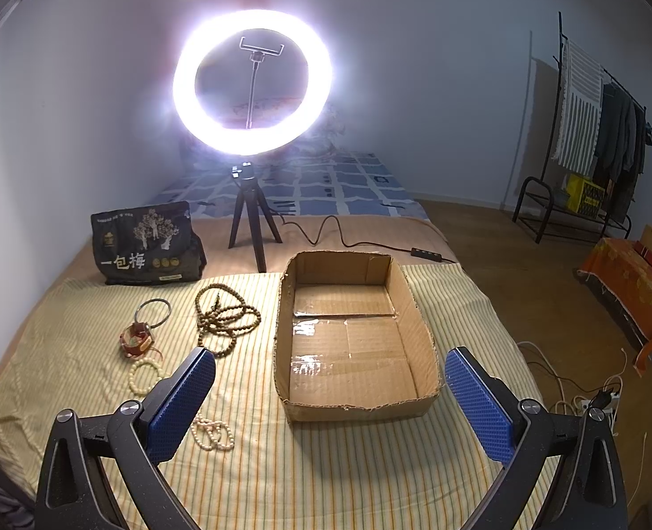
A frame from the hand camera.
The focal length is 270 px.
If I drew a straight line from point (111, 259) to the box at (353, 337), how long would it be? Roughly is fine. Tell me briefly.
A string stretched from point (111, 259) to the box at (353, 337) would measure 47cm.
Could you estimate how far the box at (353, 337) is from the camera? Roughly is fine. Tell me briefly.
In camera coordinates, the box at (353, 337) has a depth of 37cm.
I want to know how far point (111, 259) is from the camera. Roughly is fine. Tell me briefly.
Along the camera's viewing axis, point (111, 259) is 41cm out.
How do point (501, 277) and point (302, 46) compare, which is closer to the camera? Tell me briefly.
Between point (501, 277) and point (302, 46), the one more in the foreground is point (302, 46).
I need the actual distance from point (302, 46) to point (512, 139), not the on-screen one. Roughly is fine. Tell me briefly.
As the crow flies, point (302, 46) to point (512, 139) is 195cm.
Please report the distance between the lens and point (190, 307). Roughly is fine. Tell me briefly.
In camera coordinates, point (190, 307) has a depth of 41cm.
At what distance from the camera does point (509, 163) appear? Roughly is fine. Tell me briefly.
Point (509, 163) is at a depth of 164cm.
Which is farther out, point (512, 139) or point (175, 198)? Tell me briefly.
From the camera's viewpoint, the farther of point (512, 139) and point (175, 198) is point (512, 139).
